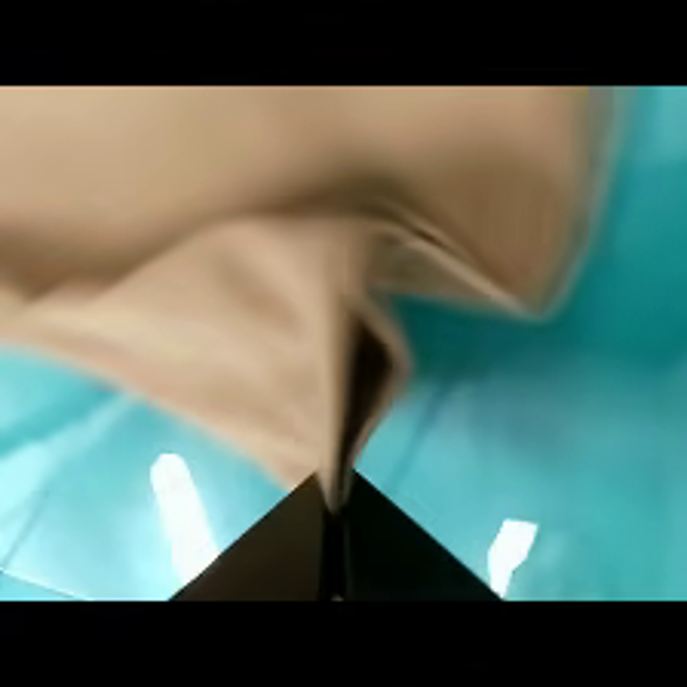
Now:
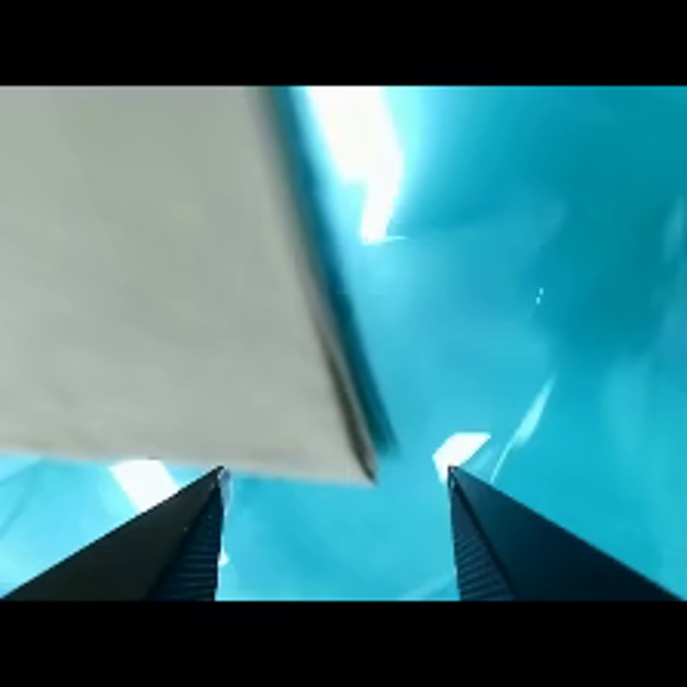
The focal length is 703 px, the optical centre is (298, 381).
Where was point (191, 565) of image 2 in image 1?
on the gripper
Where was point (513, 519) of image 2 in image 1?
on the gripper
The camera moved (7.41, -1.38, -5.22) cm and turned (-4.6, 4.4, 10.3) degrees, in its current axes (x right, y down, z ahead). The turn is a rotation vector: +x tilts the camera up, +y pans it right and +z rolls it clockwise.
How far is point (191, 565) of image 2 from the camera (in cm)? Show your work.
Same point in image 1: it moves with the camera, so can't triangulate
Depth ≈ 13.6 cm
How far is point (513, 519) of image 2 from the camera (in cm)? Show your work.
Same point in image 1: it moves with the camera, so can't triangulate
Depth ≈ 13.7 cm
